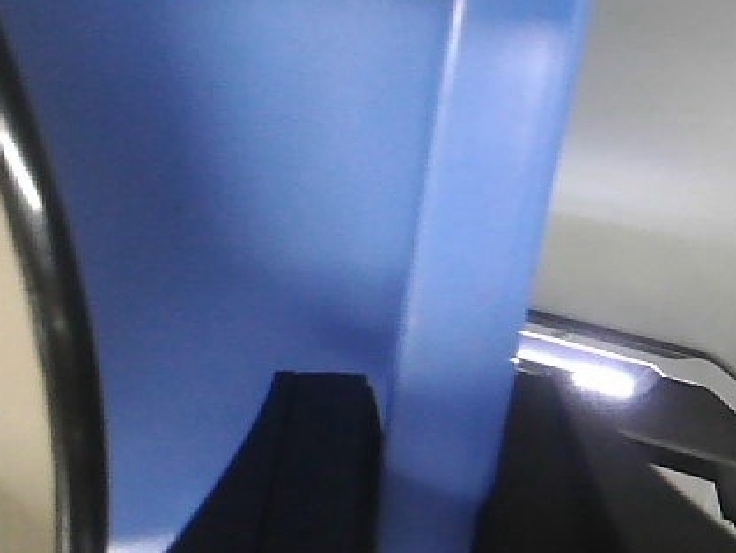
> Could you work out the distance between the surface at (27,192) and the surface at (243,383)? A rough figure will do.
50 millimeters
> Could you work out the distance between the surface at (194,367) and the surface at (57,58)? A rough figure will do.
53 millimeters
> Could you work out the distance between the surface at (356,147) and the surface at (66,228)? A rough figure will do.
44 millimeters
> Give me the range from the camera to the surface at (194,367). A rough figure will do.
146 millimeters
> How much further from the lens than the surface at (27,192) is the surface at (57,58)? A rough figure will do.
25 millimeters
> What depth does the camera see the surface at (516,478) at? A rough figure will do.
95 millimeters
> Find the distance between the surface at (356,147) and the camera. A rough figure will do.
129 millimeters
